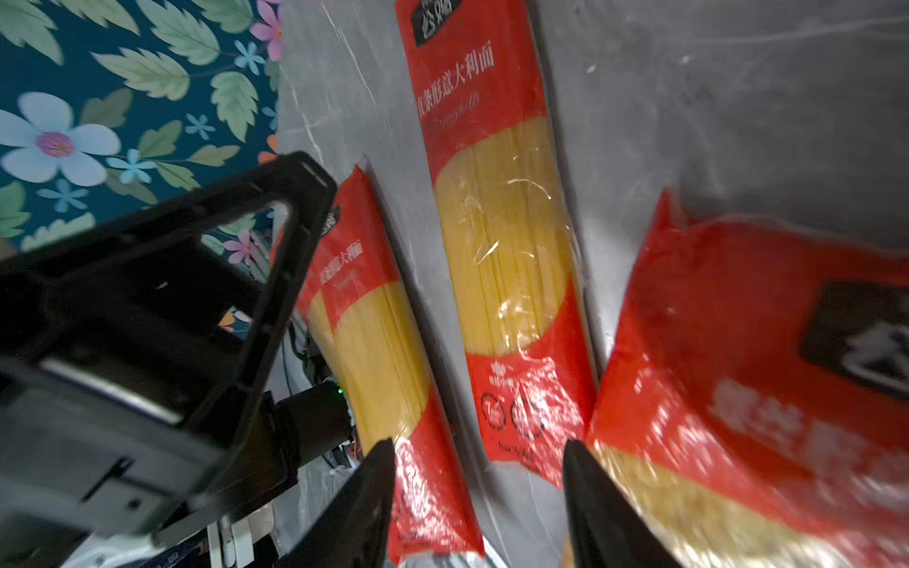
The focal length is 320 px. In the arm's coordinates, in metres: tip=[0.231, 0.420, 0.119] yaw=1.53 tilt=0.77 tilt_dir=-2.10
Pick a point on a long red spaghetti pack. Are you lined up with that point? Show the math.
Long red spaghetti pack: pixel (468, 40)
Spot straight below the gripper: (580, 370)
Gap right in the image: about -0.063 m
Gap up in the image: about 0.157 m
Image right, in the arm's axes = (cos(yaw), sin(yaw)) = (cos(1.53), sin(1.53)) = (0.041, 0.999)
Image up, in the arm's axes = (-sin(yaw), cos(yaw)) = (-0.999, 0.041)
Move = gap right * image right + gap up * image up = -0.063 * (0.041, 0.999) + 0.157 * (-0.999, 0.041) = (-0.159, -0.057) m
Goal = tip + move = (0.231, 0.420) + (-0.159, -0.057) = (0.072, 0.363) m
Length of the move = sqrt((-0.159)^2 + (-0.057)^2) = 0.169 m
Lined up (within 0.02 m)? 0.169 >= 0.02, so no
